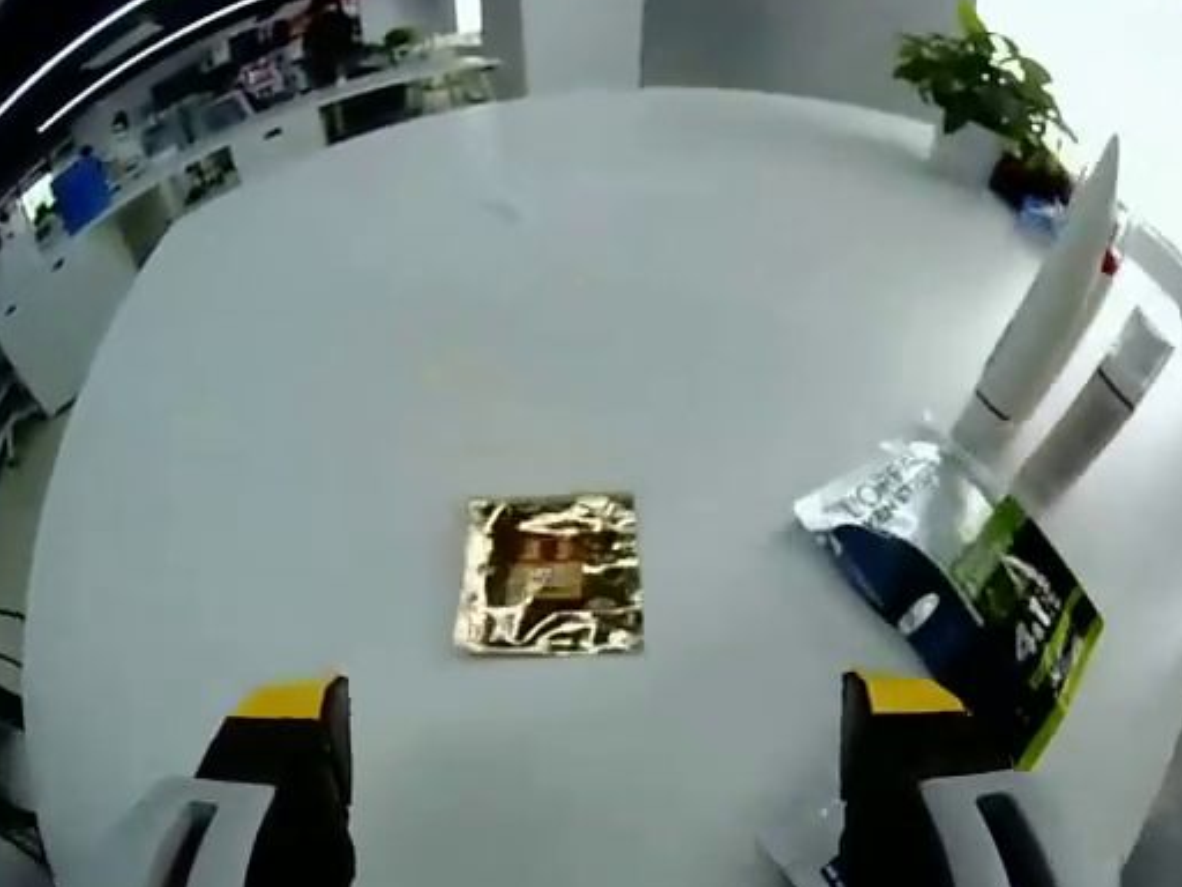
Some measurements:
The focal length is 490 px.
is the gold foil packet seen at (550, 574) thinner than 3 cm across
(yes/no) no
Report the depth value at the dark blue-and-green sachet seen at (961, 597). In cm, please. 14.8 cm
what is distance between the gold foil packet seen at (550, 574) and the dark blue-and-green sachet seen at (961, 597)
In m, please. 0.166 m
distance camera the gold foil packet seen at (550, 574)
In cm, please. 17.0 cm
